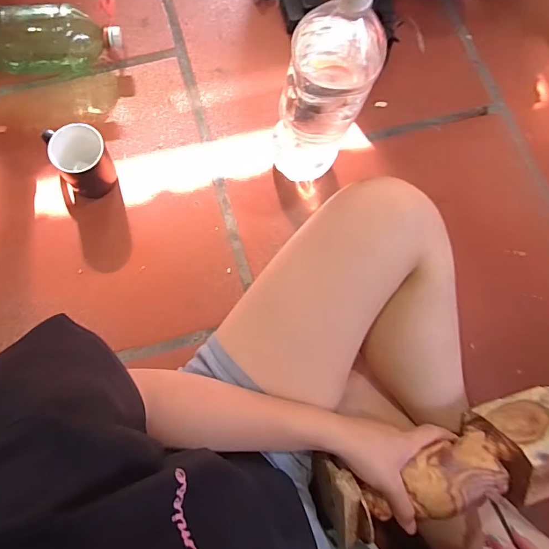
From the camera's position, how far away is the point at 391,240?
457mm

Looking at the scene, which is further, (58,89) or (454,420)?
(58,89)

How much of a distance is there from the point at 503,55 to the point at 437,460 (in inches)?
28.68

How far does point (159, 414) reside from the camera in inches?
14.49

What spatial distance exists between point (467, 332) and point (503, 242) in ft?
0.518

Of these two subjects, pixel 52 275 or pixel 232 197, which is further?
pixel 232 197

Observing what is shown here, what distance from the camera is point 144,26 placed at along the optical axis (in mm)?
725

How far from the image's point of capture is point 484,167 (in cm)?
72.0

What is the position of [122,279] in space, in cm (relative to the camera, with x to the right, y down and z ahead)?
(-24.2, 0.7, 60.8)

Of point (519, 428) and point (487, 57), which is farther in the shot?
point (487, 57)

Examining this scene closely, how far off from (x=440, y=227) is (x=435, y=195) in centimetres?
28.2

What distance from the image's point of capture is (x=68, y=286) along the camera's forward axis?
586 millimetres

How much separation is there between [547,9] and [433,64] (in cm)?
26.4

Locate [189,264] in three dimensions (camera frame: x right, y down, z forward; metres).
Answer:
(-0.140, -0.017, 0.635)

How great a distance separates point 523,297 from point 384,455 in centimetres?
42.4

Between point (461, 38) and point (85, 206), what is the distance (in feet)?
2.486

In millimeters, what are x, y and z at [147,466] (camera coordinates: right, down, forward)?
(-70, 103, 216)

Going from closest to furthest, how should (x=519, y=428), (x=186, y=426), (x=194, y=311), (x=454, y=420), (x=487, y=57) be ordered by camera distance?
(x=186, y=426) → (x=519, y=428) → (x=454, y=420) → (x=194, y=311) → (x=487, y=57)

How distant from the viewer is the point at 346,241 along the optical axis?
45.2 cm

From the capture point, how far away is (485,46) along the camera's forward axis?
32.11 inches

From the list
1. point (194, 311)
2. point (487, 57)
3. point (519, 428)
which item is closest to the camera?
point (519, 428)

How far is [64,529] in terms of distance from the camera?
0.154m

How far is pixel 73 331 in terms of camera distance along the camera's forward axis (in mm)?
299
